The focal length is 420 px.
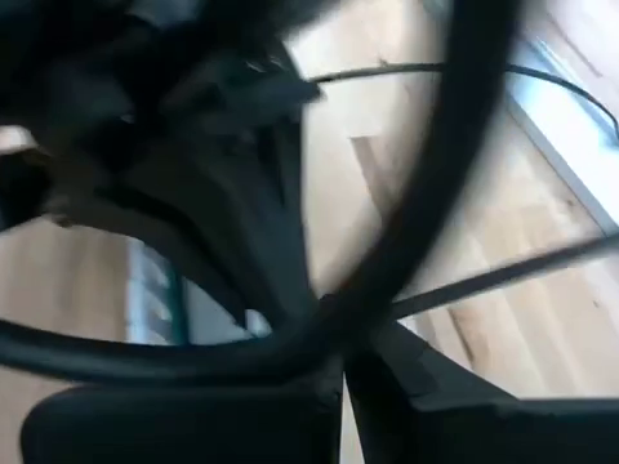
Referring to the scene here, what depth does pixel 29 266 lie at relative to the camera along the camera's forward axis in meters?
0.175

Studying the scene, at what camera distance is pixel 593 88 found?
10.55 inches

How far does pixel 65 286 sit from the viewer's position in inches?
6.76

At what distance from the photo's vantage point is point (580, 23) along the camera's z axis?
0.999 ft

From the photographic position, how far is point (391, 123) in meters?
0.236

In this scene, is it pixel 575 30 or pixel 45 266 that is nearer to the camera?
pixel 45 266

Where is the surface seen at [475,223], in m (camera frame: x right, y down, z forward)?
(0.081, -0.004, 0.206)

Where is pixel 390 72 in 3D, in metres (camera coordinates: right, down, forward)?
(0.049, -0.098, 0.258)

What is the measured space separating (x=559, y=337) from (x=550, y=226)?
0.189 ft

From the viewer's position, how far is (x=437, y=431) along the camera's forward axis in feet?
0.167

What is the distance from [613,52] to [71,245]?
14.00 inches

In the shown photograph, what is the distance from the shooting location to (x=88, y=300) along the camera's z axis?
0.556 feet

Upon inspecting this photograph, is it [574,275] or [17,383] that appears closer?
[17,383]

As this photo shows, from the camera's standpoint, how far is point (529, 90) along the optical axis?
0.262 m

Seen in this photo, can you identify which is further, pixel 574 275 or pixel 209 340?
pixel 574 275

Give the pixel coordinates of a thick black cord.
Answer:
[428,193]

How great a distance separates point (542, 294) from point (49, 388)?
0.675ft

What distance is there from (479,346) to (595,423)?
0.147 meters
